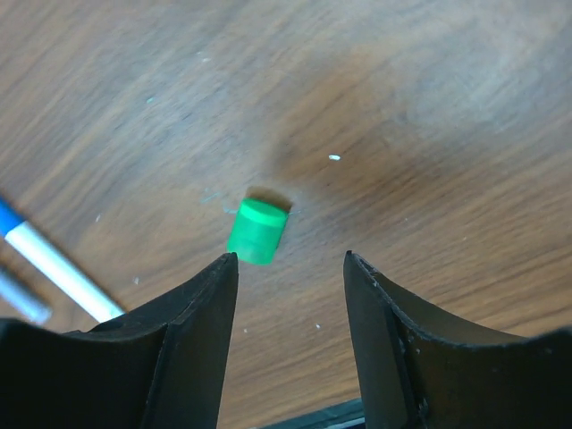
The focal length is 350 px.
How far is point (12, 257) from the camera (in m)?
0.23
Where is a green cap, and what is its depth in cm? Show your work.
Location: (261, 222)
Opposite edges: (247, 261), (266, 203)
Size in the image = √((266 - 247)² + (261 - 203)²) = 61 px
Physical size ≈ 3.4 cm
Depth = focal length · physical size / size in the image = 350 · 3.4 / 61 = 19.5 cm
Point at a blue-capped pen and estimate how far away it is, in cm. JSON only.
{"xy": [19, 232], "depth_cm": 21.3}
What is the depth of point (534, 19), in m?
0.14
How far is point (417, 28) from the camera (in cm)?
15.0
